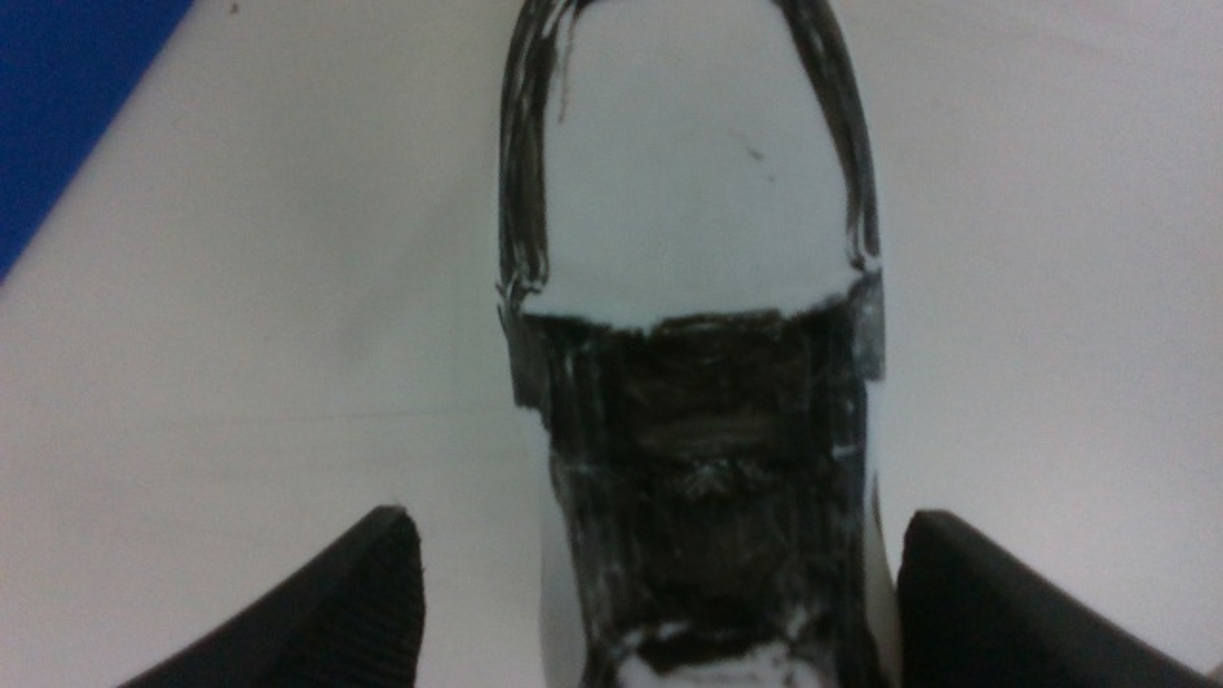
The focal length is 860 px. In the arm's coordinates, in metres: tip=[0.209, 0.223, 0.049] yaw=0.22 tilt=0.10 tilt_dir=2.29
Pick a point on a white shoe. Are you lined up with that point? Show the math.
White shoe: pixel (690, 287)
Going straight down, the gripper lands at: (652, 581)
Gap right in the image ≈ 0.004 m
Gap up in the image ≈ 0.043 m
Image right, in the arm's axes = (cos(yaw), sin(yaw)) = (cos(0.22), sin(0.22)) = (0.976, 0.218)
Image up, in the arm's axes = (-sin(yaw), cos(yaw)) = (-0.218, 0.976)
Move = gap right × image right + gap up × image up = 0.004 × (0.976, 0.218) + 0.043 × (-0.218, 0.976) = (-0.005, 0.043) m
Target = tip + move = (0.209, 0.223) + (-0.005, 0.043) = (0.204, 0.266) m
Length of the move = √((-0.005)² + 0.043²) = 0.043 m
Lined up (within 0.02 m)? 0.043 ≥ 0.02, so no
